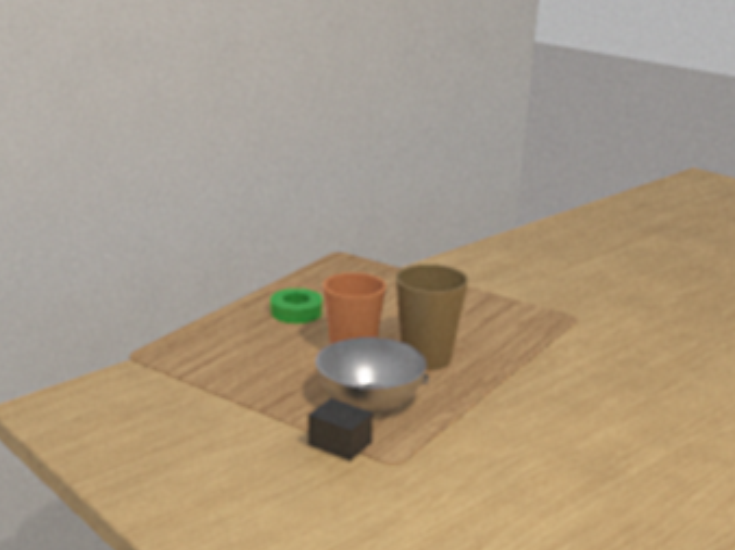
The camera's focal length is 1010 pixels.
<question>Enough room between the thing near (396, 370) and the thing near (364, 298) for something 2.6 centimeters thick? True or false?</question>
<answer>false</answer>
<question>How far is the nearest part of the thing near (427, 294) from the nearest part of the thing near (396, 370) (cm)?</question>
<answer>2.7</answer>
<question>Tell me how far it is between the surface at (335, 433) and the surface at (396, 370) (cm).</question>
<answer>14.5</answer>
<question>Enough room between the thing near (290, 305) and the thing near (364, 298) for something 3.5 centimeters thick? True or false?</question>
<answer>true</answer>
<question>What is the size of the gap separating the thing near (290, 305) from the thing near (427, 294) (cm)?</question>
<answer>12.1</answer>
